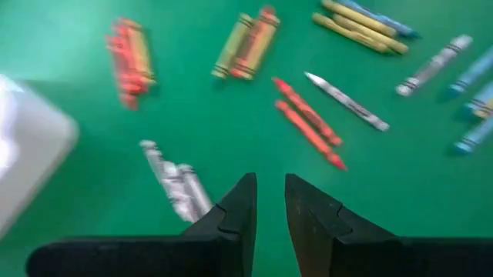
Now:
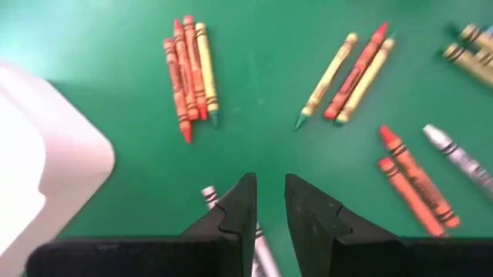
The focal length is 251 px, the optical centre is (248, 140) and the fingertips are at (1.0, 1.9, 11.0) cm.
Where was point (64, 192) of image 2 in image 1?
[32, 150]
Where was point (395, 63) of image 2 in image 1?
[283, 34]
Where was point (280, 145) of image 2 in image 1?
[202, 103]
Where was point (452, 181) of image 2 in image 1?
[330, 110]
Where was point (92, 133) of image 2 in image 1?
[57, 112]
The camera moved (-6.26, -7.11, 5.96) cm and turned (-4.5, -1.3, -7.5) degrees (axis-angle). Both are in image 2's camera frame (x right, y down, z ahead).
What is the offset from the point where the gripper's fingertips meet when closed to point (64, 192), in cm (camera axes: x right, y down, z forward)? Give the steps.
In image 1: (32, 150)
Lens distortion: small
Without the rotation = (32, 150) rotated by (4.5, 1.3, 7.5) degrees = (43, 103)
Shift in y = 103 − 192 = -89 px
Pixels from centre = 103 − 140 = -37 px
Depth = (focal length × move down − pixels from centre × move ahead) / shift = (251 × (-7.11) − (-37) × 5.96) / (-89) = (-1784.61 − (-220.52)) / (-89) = -1564.09 / (-89) = 17.6 cm
Right of the camera ≈ -13.2 cm
Down from the camera ≈ 3.7 cm
Offset = (right, down, depth) − fingertips = (-13.2, 3.7, 17.6) − (1.0, 1.9, 11.0) = (-14.2, 1.8, 6.6) cm
Between the fingers? no
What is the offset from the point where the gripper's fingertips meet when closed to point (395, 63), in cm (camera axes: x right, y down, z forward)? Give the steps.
In image 1: (283, 34)
Lens distortion: small
Without the rotation = (283, 34) rotated by (4.5, 1.3, 7.5) degrees = (306, 16)
Shift in x = 306 − 395 = -89 px
Pixels from centre = 306 − 248 = 58 px
Depth = (focal length × move right − pixels from centre × move ahead) / shift = (251 × (-6.26) − 58 × 5.96) / (-89) = (-1571.26 − 345.68) / (-89) = -1916.94 / (-89) = 21.5 cm
Right of the camera ≈ 12.7 cm
Down from the camera ≈ -6.8 cm
Offset = (right, down, depth) − fingertips = (12.7, -6.8, 21.5) − (1.0, 1.9, 11.0) = (11.7, -8.7, 10.5) cm
Between the fingers? no
